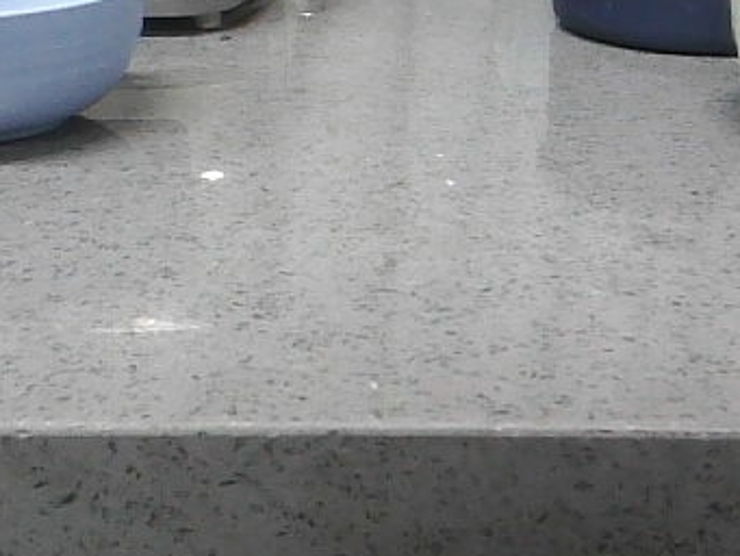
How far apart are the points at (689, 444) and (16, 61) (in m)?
0.272
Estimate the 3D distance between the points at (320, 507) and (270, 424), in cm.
2.4
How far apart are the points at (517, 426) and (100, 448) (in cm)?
9.6
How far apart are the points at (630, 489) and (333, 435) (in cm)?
7.0
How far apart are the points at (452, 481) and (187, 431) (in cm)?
6.2
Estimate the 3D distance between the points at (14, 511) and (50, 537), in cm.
1.1
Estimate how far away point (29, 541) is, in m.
0.256
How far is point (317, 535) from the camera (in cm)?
25.5
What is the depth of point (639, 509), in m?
0.251
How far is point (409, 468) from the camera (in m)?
0.247
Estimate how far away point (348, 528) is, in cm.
25.4
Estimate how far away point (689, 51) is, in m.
0.540
